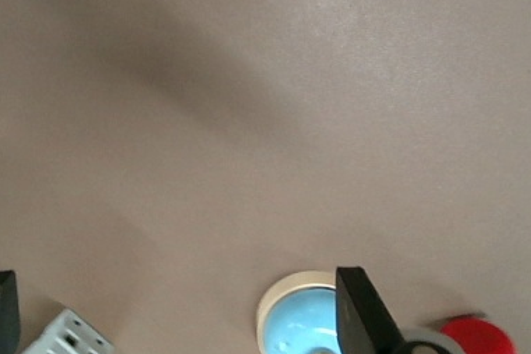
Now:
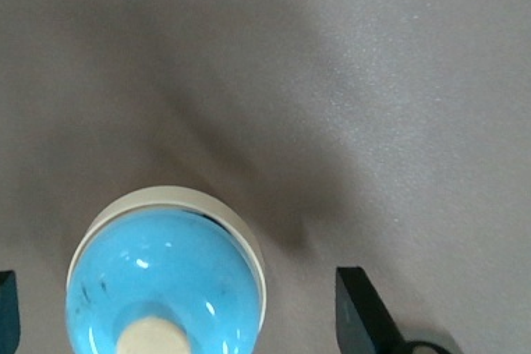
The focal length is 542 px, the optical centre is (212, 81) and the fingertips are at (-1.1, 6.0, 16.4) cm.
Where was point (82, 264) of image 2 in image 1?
[270, 333]
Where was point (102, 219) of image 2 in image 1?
[268, 303]
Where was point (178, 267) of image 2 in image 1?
[322, 323]
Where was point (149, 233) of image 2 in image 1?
[300, 308]
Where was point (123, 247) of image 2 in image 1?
[290, 320]
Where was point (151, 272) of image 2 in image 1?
[308, 329]
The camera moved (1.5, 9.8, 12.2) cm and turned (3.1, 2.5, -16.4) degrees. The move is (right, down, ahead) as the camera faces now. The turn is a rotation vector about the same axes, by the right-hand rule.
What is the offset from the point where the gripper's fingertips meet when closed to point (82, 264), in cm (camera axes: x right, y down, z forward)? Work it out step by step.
In image 1: (270, 333)
Lens distortion: small
With the camera's turn undone = (270, 333) rotated by (-3.1, -2.5, 16.4) degrees = (168, 372)
Disparity in y = 372 - 264 = 108 px
Pixels from centre = 372 - 81 = 291 px
Depth = (focal length * move down - pixels from centre * move ahead) / disparity = (542 * 9.8 - 291 * 12.2) / 108 = (5311.6 - 3550.2) / 108 = 1761.4 / 108 = 16.3 cm
Right of the camera = (x - centre x) * depth / focal length = (82 - 212) * 16.3 / 542 = -3.9 cm
Down from the camera = (y - centre y) * depth / focal length = (264 - 81) * 16.3 / 542 = 5.5 cm
From the fingertips = (right, down, depth) - fingertips = (-3.9, 5.5, 16.3) - (-1.1, 6.0, 16.4) = (-2.8, -0.5, -0.1) cm
Between the fingers? maybe
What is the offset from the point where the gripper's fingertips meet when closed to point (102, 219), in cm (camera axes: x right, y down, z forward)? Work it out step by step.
In image 1: (268, 303)
Lens distortion: small
With the camera's turn undone = (268, 303) rotated by (-3.1, -2.5, 16.4) degrees = (175, 341)
Disparity in y = 341 - 219 = 122 px
Pixels from centre = 341 - 81 = 260 px
Depth = (focal length * move down - pixels from centre * move ahead) / disparity = (542 * 9.8 - 260 * 12.2) / 122 = (5311.6 - 3172) / 122 = 2139.6 / 122 = 17.5 cm
Right of the camera = (x - centre x) * depth / focal length = (102 - 212) * 17.5 / 542 = -3.6 cm
Down from the camera = (y - centre y) * depth / focal length = (219 - 81) * 17.5 / 542 = 4.5 cm
From the fingertips = (right, down, depth) - fingertips = (-3.6, 4.5, 17.5) - (-1.1, 6.0, 16.4) = (-2.5, -1.5, 1.1) cm
Between the fingers? maybe
